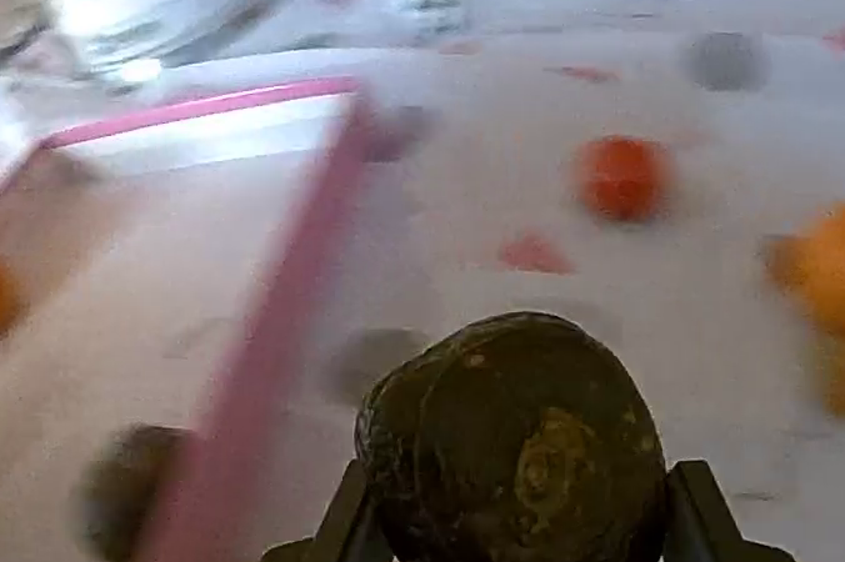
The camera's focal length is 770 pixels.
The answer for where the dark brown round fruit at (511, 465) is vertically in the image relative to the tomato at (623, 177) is down.
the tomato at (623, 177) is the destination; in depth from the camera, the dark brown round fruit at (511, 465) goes farther
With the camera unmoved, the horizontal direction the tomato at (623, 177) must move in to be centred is left.
